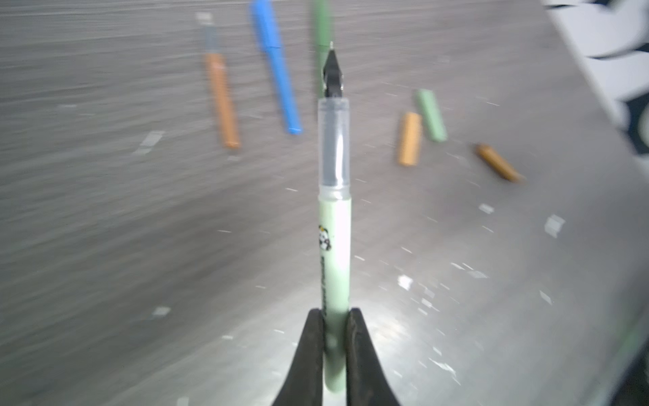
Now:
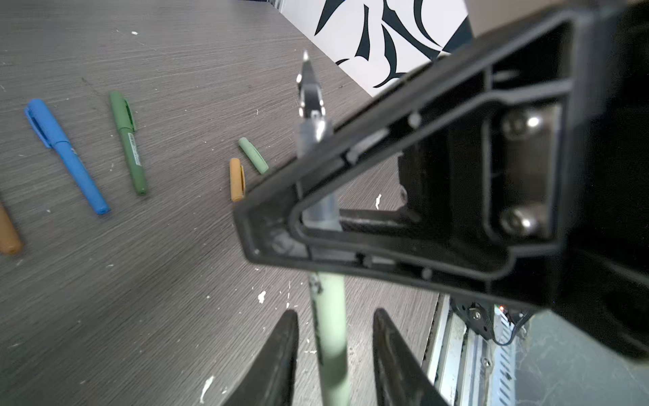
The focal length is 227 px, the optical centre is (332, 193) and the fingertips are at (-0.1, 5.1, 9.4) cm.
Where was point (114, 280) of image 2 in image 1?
[292, 204]
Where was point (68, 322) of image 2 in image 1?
[260, 229]
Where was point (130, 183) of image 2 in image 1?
[316, 110]
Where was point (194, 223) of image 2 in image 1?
[361, 175]
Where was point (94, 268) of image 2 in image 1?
[280, 187]
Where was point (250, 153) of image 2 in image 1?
[428, 111]
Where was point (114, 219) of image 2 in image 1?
[301, 144]
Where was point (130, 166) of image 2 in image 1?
[319, 92]
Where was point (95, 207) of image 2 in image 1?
[290, 126]
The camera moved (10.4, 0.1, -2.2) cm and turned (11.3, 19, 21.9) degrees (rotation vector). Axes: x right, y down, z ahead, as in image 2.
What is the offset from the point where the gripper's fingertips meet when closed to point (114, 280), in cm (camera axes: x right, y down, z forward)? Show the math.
In image 1: (292, 204)
Lens distortion: small
Corrected for the turn = (292, 204) rotated by (-11.3, -19, -21.9) degrees = (223, 286)
Shift in x = 223 - 114 = 109 px
Pixels from centre = 223 - 332 = -109 px
Depth = (focal length × move right - pixels from centre × move ahead) / shift = (227 × 10.4 - (-109) × (-2.2)) / 109 = (2360.8 - 239.8) / 109 = 2121 / 109 = 19.5 cm
Right of the camera ≈ -18.8 cm
Down from the camera ≈ 6.9 cm
Offset = (right, down, depth) - fingertips = (-18.8, 6.9, 19.5) - (-0.1, 5.1, 9.4) = (-18.7, 1.8, 10.1) cm
Is that point where the fingertips would close? no
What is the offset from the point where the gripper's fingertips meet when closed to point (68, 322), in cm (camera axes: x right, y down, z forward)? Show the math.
In image 1: (260, 229)
Lens distortion: small
Corrected for the turn = (260, 229) rotated by (-11.3, -19, -21.9) degrees = (191, 335)
Shift in x = 191 - 68 = 123 px
Pixels from centre = 191 - 332 = -141 px
Depth = (focal length × move right - pixels from centre × move ahead) / shift = (227 × 10.4 - (-141) × (-2.2)) / 123 = (2360.8 - 310.2) / 123 = 2050.6 / 123 = 16.7 cm
Right of the camera ≈ -19.5 cm
Down from the camera ≈ 8.9 cm
Offset = (right, down, depth) - fingertips = (-19.5, 8.9, 16.7) - (-0.1, 5.1, 9.4) = (-19.4, 3.8, 7.3) cm
Is that point where the fingertips would close? no
